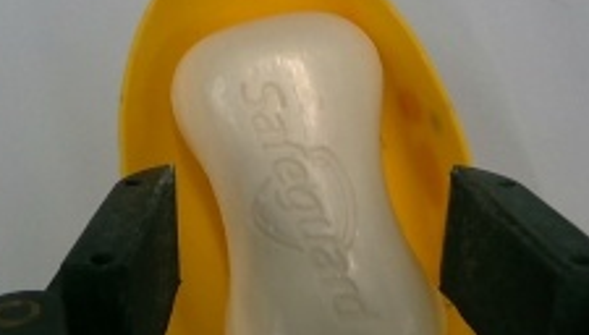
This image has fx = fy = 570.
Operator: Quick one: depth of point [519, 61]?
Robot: Its depth is about 18.6 centimeters.
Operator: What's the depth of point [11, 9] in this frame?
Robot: The camera is 17.9 centimeters from point [11, 9].
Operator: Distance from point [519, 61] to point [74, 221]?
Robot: Estimated: 14.9 centimeters.
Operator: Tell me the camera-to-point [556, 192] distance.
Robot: 18.0 centimeters or so.
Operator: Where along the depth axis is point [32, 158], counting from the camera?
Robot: Roughly 17.2 centimeters.
